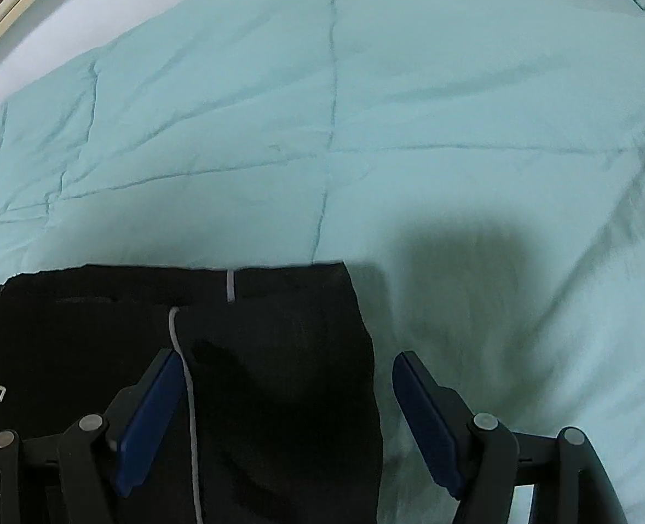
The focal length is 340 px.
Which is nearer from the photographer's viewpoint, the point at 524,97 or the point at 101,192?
the point at 524,97

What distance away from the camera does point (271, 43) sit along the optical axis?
0.266 meters

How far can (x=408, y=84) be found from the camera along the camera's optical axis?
0.215m

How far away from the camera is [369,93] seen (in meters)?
0.225

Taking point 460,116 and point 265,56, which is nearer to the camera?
point 460,116

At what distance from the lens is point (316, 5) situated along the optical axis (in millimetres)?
256

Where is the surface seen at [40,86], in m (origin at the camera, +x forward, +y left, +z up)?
(0.393, 0.513, 0.337)

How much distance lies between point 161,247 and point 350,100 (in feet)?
0.623

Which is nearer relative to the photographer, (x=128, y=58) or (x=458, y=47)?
(x=458, y=47)

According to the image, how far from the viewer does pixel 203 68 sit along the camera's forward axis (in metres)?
0.289

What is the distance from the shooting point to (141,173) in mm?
286

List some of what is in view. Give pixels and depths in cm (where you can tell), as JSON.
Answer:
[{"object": "black garment", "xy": [269, 393]}, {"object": "mint-green quilt", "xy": [455, 92], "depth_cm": 19.9}]

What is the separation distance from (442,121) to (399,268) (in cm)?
10.2

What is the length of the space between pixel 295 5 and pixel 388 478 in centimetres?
39.6

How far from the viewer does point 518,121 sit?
17.7 cm

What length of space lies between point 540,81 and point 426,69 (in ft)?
0.285

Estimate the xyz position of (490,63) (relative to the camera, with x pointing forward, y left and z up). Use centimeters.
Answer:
(19.1, -12.6, 14.3)

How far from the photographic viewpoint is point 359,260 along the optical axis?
0.674 feet
